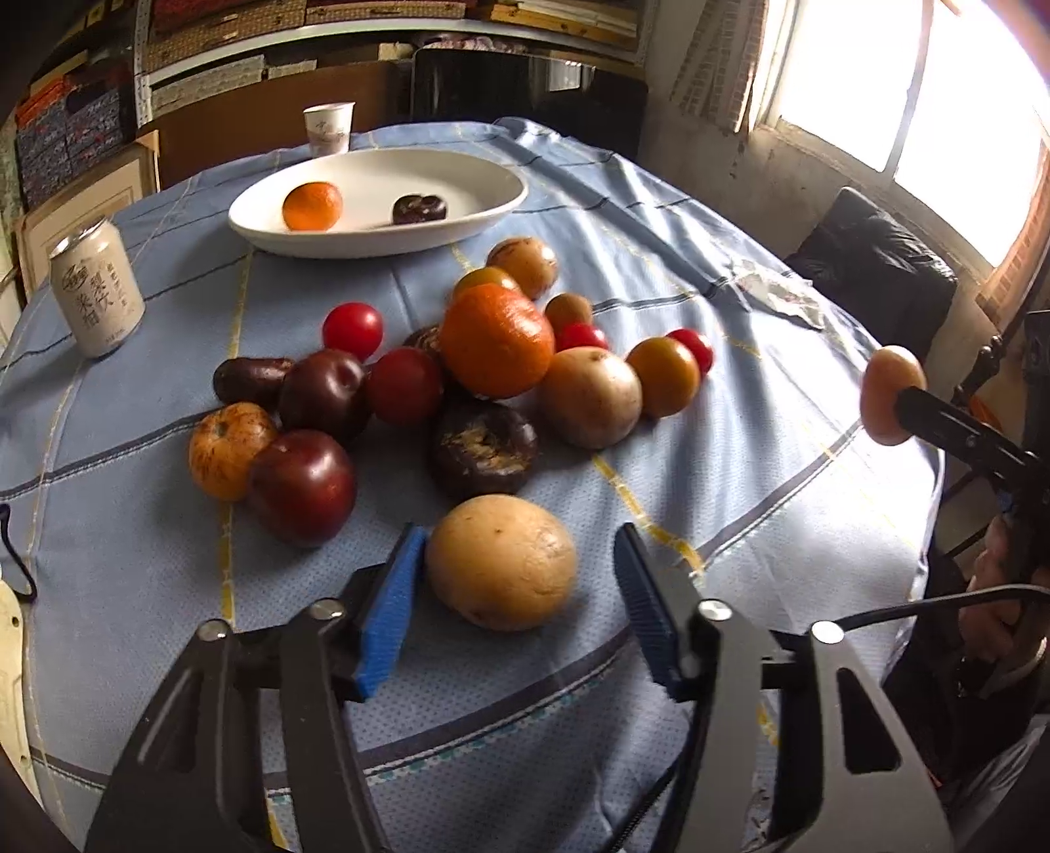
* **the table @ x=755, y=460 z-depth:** 17.5 cm
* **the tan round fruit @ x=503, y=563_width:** 4.4 cm
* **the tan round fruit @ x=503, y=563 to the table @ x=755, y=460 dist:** 14.3 cm
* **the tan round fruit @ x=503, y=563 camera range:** 10.2 cm
